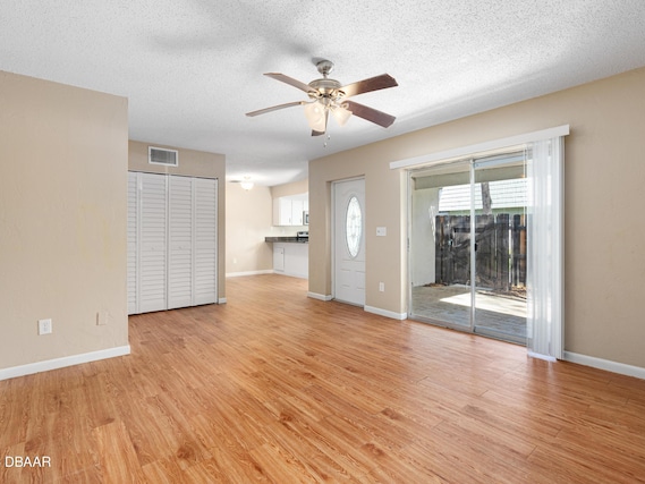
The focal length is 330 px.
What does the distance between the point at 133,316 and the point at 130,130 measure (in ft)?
8.18

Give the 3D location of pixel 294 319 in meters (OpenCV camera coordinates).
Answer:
(-0.39, 1.05, 4.54)

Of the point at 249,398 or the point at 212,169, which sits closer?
the point at 249,398

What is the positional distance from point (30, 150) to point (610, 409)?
15.6 ft

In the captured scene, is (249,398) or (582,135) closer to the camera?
(249,398)

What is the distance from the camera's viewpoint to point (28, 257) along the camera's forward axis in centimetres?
277

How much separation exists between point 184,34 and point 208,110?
4.50 ft

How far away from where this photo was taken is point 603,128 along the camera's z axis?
285 centimetres

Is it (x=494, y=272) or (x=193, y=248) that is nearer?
(x=494, y=272)

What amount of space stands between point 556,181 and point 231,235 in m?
7.20

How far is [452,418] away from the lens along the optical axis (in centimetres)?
210

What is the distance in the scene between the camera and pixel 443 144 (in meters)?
3.99

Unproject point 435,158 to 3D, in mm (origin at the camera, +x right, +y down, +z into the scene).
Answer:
(1369, -1012, 4026)

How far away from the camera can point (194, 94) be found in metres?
3.16

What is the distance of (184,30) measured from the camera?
2170mm

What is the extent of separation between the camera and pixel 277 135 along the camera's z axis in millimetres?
4460

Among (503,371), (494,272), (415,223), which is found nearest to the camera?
(503,371)

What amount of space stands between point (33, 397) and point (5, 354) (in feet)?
2.05

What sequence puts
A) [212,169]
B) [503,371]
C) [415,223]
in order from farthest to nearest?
[212,169]
[415,223]
[503,371]

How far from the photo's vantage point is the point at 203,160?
17.4ft

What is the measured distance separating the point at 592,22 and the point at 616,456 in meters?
2.52

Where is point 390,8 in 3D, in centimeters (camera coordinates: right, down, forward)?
(40, -138, 197)

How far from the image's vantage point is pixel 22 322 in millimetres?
2755
